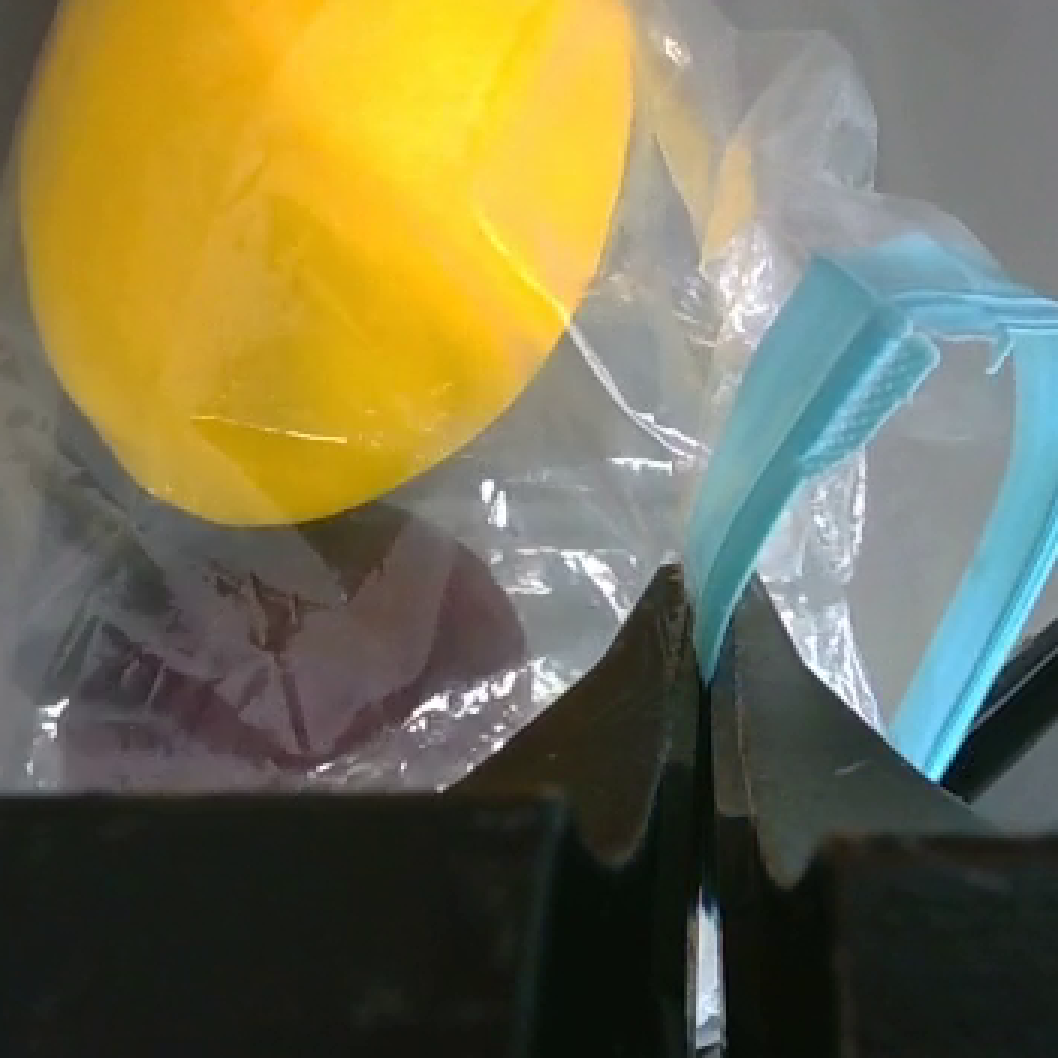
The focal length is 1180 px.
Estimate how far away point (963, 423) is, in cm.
30.2
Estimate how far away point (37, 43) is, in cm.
15.0
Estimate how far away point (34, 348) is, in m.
0.16
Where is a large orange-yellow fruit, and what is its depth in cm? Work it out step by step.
Pixel: (318, 167)
Opposite edges: (19, 165), (622, 165)
Size in pixels = 622 − 19 = 603 px
Physical size ≈ 7.3 cm
Distance from the camera = focal length × physical size ÷ size in pixels = 1180 × 7.3 ÷ 603 = 14.3 cm
